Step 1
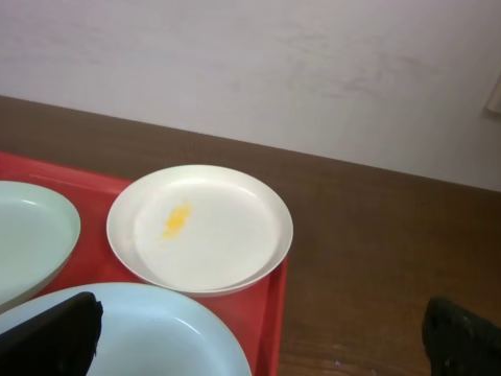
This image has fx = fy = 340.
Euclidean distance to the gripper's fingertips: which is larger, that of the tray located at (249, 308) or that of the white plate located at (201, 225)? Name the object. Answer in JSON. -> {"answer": "white plate"}
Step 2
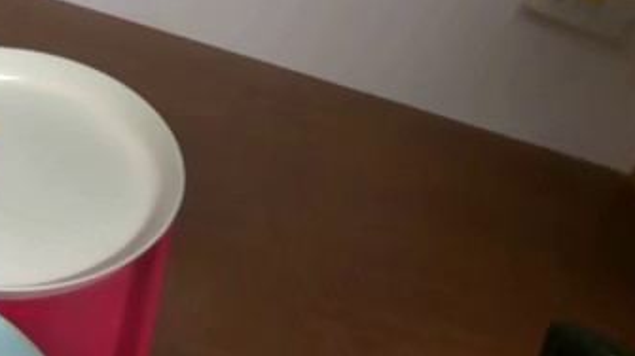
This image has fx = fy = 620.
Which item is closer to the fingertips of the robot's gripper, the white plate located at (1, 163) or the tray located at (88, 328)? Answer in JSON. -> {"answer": "tray"}
